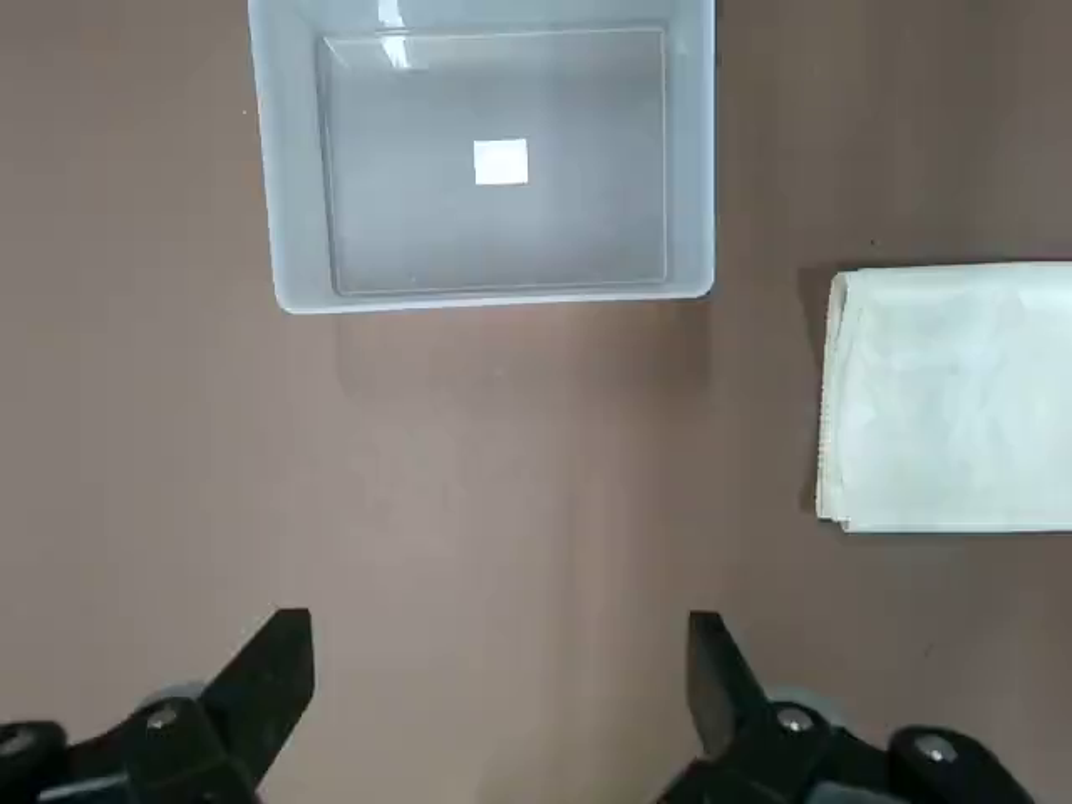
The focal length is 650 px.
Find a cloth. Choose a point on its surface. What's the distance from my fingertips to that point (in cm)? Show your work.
Where the fingertips would meet: pixel (504, 622), depth ~ 15.6 cm
Cloth: pixel (947, 360), depth ~ 57.0 cm
Forward = object depth - fingertip depth = 57.0 - 15.6 = 41.4 cm
Right of the fingertips ~ 36.9 cm
Down from the fingertips ~ -9.5 cm
Straight-line distance = sqrt(forward**2 + right**2 + down**2) = sqrt(41.4**2 + 36.9**2 + (-9.5)**2) = 56.3 cm
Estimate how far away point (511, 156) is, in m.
0.56
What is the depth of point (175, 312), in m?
0.58
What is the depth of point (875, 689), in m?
0.63
